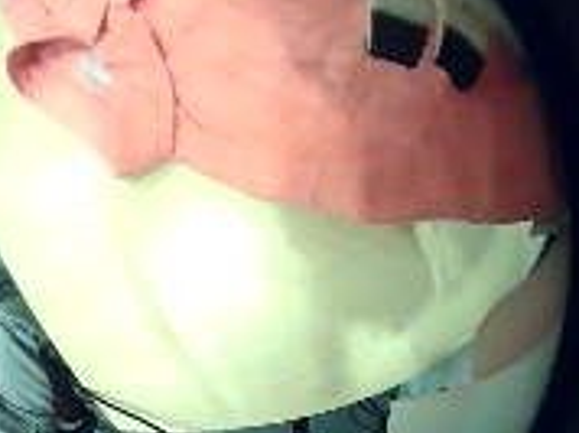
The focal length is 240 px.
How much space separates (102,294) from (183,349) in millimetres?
98

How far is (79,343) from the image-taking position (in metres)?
0.184

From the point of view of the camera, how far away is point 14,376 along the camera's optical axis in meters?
0.312

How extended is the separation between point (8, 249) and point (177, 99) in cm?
28.1

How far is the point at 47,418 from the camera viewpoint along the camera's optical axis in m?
0.394

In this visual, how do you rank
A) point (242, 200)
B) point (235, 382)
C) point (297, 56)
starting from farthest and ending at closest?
point (235, 382), point (242, 200), point (297, 56)

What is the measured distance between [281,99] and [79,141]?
164mm

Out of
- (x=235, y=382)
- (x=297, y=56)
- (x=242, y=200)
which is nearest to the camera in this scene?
(x=297, y=56)

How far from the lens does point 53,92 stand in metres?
0.126

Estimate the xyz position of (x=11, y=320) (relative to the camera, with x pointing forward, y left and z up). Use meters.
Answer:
(0.334, 0.750, -0.317)

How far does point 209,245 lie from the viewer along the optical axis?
177 millimetres

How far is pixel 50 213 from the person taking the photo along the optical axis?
0.509ft

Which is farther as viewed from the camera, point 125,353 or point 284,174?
point 125,353

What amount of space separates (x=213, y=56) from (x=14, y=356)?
0.927 metres

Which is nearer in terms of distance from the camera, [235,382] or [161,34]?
[161,34]

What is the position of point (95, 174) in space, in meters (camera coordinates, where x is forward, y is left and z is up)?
(0.157, 0.151, 0.041)

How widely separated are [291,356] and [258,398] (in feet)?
0.199

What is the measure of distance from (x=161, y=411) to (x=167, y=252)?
0.208 metres

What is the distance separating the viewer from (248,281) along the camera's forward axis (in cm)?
18.5

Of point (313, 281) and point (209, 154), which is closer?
point (209, 154)

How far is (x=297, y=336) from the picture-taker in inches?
7.76

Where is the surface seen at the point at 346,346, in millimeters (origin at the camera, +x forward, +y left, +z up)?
(202, -56, -100)

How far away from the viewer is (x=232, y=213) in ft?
0.574
